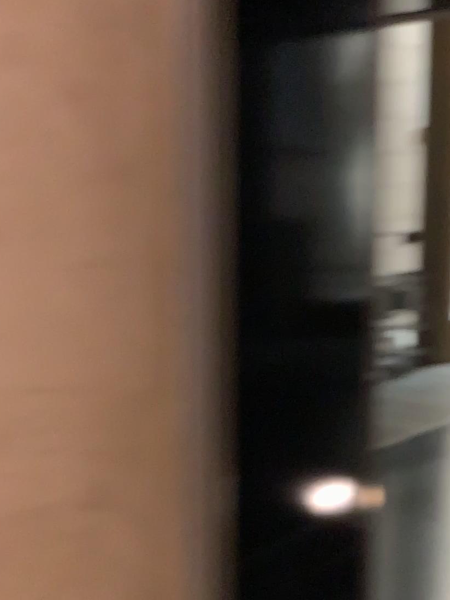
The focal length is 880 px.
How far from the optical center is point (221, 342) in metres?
0.79

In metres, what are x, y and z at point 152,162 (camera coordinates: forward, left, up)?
(0.74, 0.06, 0.11)

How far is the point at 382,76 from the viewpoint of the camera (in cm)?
101

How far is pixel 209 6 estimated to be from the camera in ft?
2.45

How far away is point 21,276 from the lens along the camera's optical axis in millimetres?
677

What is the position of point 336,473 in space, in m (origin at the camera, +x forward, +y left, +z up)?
(1.02, -0.13, -0.20)

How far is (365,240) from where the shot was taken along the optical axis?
103cm

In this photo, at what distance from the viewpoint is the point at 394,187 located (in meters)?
1.05

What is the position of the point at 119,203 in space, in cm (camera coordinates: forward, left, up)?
(72, 8, 8)

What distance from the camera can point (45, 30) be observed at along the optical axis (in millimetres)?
671

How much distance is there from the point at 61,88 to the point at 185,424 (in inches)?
11.9

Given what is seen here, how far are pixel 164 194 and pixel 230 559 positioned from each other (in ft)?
1.14

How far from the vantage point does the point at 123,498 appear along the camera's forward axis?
75 cm

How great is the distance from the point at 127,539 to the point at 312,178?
0.44 metres

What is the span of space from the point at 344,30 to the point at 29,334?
52 cm

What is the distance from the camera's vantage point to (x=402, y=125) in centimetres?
105
